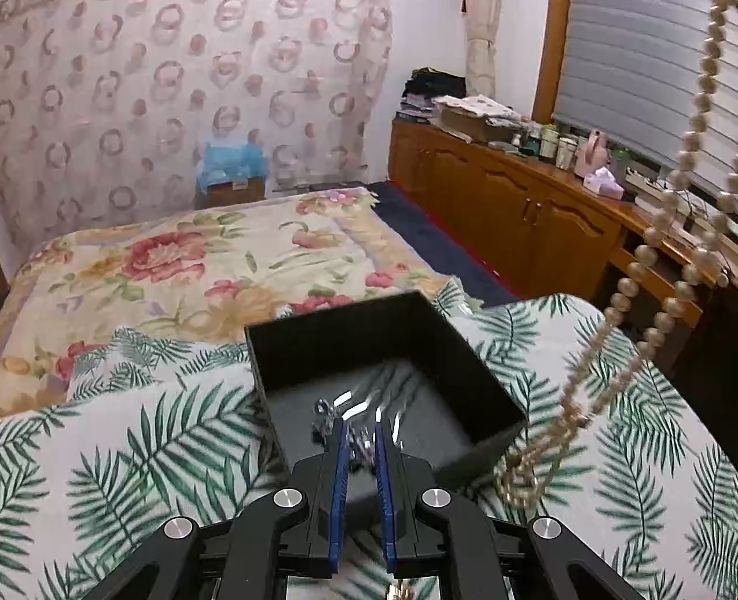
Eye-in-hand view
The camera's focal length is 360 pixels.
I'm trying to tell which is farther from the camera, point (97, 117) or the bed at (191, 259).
Point (97, 117)
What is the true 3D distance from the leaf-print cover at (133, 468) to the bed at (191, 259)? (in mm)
847 mm
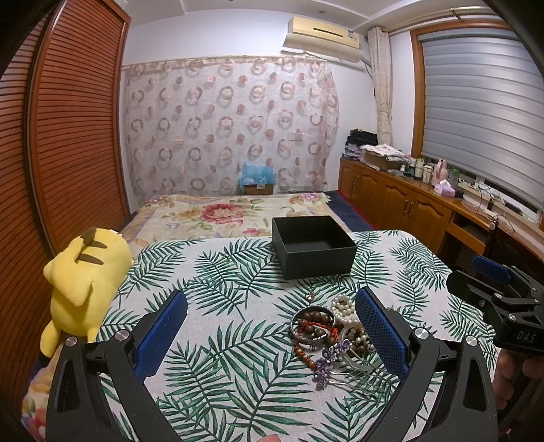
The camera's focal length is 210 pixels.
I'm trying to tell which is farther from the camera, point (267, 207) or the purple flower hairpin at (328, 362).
Point (267, 207)
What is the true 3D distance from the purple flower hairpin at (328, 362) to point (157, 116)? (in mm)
2314 mm
